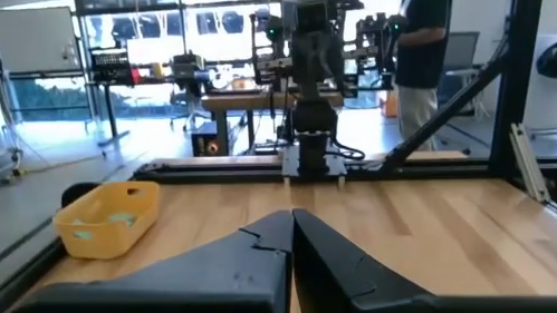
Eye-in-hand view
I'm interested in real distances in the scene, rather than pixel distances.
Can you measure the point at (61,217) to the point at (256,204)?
The point at (61,217) and the point at (256,204) are 0.31 metres apart.
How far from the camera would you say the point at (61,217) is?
The camera sees the point at (61,217) at a depth of 0.48 metres.
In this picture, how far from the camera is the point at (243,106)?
The depth of the point at (243,106) is 2.05 metres.
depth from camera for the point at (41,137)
Along the camera's viewing axis, the point at (41,137) is 4.37 metres out.
